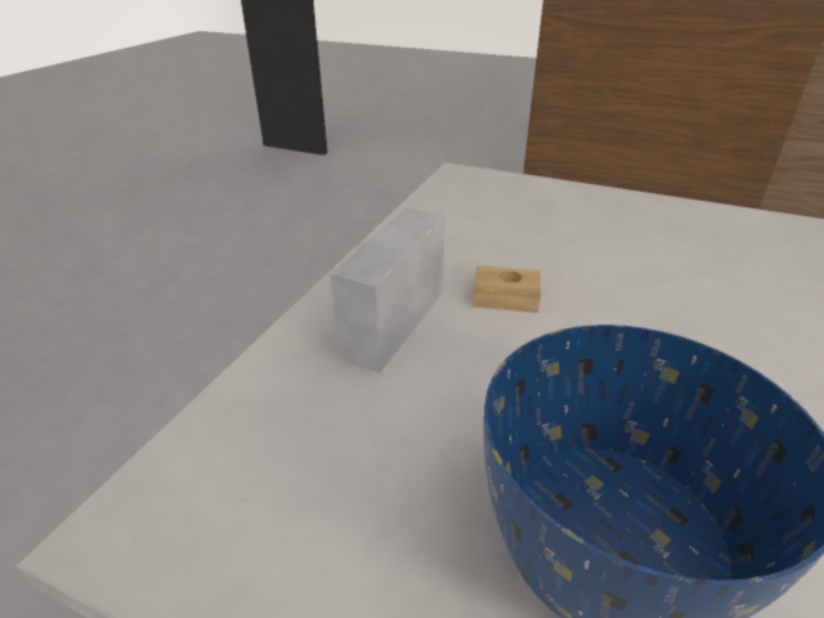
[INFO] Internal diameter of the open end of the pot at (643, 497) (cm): 20.4 centimetres
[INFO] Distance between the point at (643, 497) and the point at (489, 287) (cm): 28.9 centimetres
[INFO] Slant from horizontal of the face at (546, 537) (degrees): 87°
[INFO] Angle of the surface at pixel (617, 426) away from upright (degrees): 17°
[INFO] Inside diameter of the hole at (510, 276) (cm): 2.8 centimetres
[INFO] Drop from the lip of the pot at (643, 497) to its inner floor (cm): 11.5 centimetres
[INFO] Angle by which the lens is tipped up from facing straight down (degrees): 55°
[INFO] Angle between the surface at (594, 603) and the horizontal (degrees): 80°
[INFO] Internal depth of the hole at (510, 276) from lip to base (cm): 1.4 centimetres
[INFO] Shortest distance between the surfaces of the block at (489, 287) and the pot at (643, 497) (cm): 19.3 centimetres
